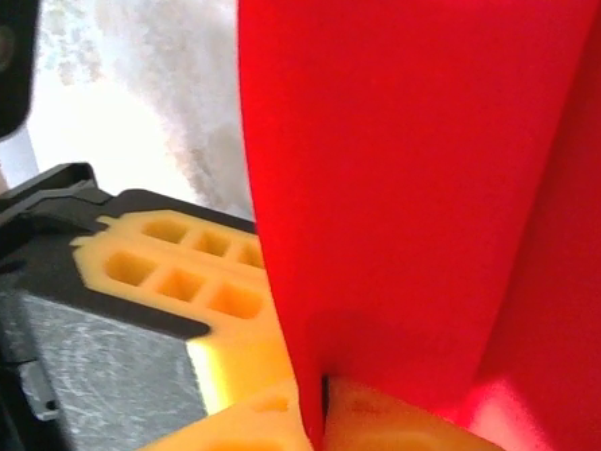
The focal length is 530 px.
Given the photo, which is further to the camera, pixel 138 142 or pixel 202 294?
pixel 138 142

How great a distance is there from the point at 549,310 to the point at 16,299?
93mm

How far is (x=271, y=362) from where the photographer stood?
0.335 ft

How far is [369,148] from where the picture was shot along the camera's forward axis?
0.073m

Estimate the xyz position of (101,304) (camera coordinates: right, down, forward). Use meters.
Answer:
(-0.037, 0.015, 0.100)

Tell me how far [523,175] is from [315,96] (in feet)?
0.106

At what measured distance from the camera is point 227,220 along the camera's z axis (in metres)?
0.137

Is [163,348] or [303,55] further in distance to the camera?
[163,348]

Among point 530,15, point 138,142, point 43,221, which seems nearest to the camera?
point 530,15

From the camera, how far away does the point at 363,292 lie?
81 millimetres

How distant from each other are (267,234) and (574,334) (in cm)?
4.7

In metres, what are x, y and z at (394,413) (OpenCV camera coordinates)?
(0.013, 0.027, 0.076)

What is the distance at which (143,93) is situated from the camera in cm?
21.4

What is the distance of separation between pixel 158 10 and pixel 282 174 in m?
0.132

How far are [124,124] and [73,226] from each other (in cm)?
14.0

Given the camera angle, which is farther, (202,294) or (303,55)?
(202,294)

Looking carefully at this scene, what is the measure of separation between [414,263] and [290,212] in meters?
0.022

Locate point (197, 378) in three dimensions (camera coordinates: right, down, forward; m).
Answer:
(-0.019, 0.028, 0.099)

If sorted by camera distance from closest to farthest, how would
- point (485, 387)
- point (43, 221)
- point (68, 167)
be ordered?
point (485, 387) → point (43, 221) → point (68, 167)

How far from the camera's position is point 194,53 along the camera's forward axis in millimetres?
161

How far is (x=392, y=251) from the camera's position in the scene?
80 millimetres

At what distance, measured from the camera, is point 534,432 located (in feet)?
0.284

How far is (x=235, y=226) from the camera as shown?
0.135m
